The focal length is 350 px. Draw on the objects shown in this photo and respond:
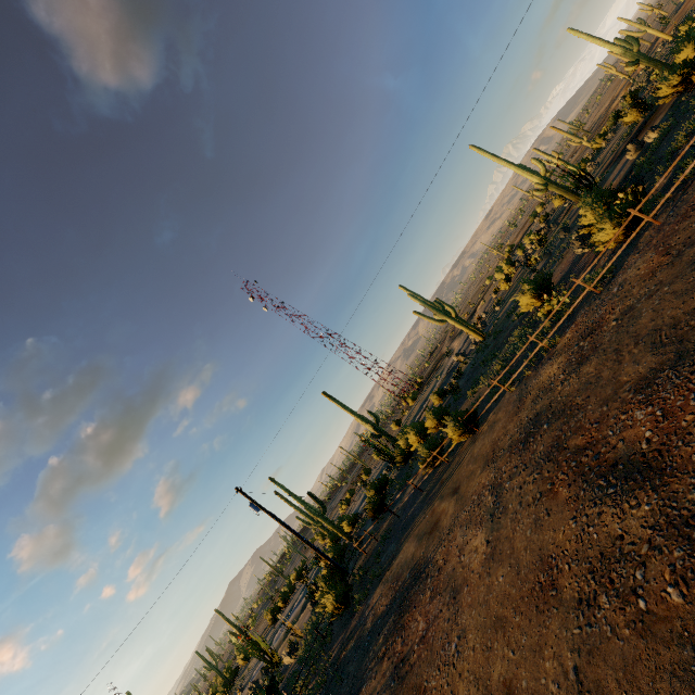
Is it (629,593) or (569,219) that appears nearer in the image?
(629,593)

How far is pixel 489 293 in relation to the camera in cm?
7588

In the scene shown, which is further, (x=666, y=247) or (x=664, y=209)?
(x=664, y=209)

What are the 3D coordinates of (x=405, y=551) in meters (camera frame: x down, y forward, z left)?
(8.75, 14.94, -2.50)

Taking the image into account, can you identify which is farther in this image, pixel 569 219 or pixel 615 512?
pixel 569 219

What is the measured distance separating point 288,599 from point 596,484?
6013 centimetres

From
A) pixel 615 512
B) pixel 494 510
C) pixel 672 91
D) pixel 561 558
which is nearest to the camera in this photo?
pixel 615 512

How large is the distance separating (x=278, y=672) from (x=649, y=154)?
37635mm

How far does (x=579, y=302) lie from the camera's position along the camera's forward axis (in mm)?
13906

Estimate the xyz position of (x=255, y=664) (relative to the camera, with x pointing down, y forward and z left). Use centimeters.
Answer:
(3575, 3925, 1036)

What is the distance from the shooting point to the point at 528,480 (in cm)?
854

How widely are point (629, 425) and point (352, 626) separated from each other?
14.8 meters

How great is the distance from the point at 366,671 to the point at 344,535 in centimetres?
1970

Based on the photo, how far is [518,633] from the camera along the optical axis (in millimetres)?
5832

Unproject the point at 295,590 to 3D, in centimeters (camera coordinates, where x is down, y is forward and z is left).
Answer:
(4029, 5769, 856)

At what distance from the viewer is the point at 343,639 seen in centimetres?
1527

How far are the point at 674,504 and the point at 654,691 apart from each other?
83.6 inches

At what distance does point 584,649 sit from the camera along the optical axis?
15.0ft

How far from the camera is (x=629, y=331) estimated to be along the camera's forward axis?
27.7ft

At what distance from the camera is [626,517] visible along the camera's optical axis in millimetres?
5172

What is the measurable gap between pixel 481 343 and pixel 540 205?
210 ft

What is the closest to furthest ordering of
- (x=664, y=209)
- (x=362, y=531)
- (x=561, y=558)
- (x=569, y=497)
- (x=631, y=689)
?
(x=631, y=689) → (x=561, y=558) → (x=569, y=497) → (x=664, y=209) → (x=362, y=531)

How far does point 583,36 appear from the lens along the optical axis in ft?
94.2
